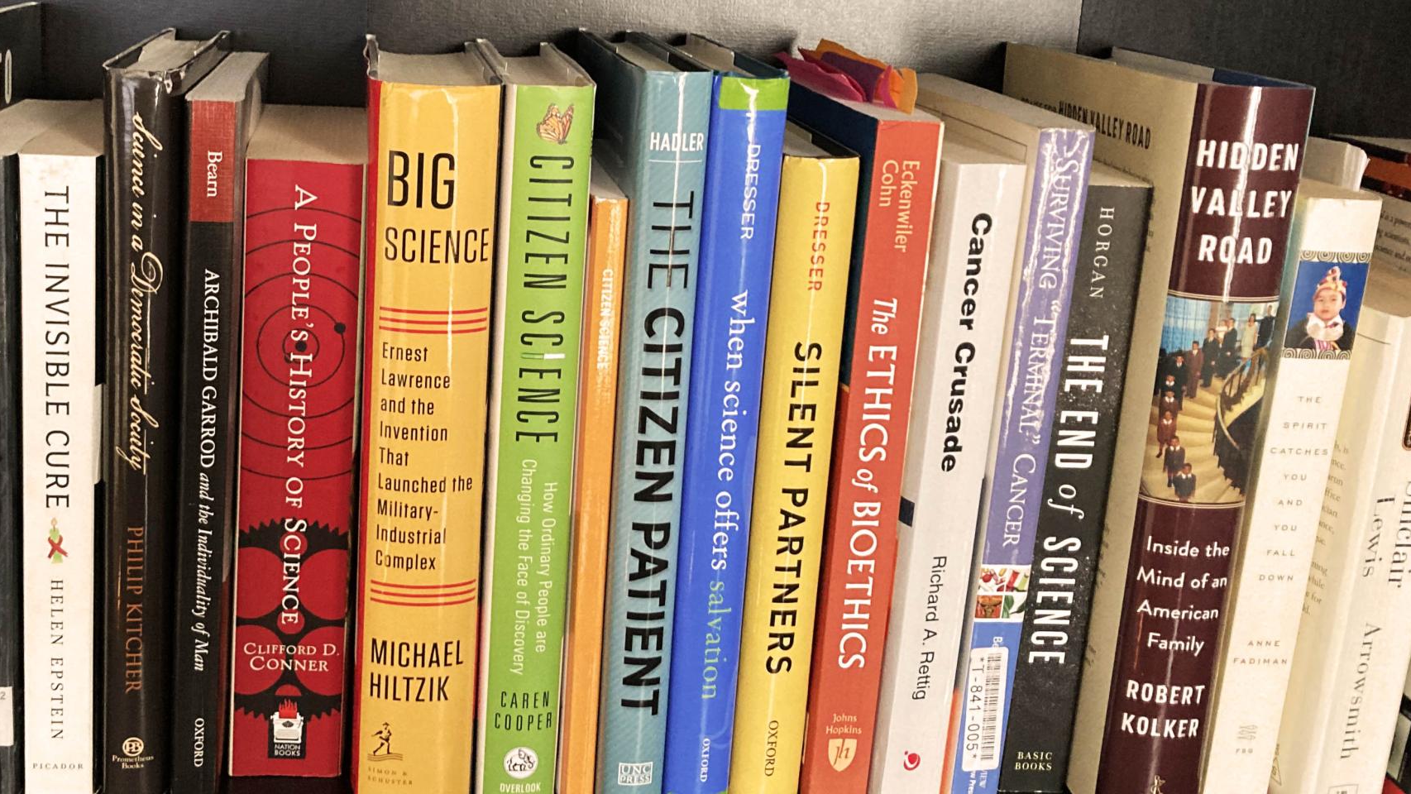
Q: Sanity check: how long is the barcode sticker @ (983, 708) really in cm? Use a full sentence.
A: The actual length of the barcode sticker @ (983, 708) is close to 4.5 cm.
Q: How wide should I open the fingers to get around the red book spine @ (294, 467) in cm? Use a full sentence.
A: The red book spine @ (294, 467) is roughly 3.9 cm across.
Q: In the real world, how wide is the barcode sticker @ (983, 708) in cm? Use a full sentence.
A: The real width of the barcode sticker @ (983, 708) is roughly 1.4 cm.
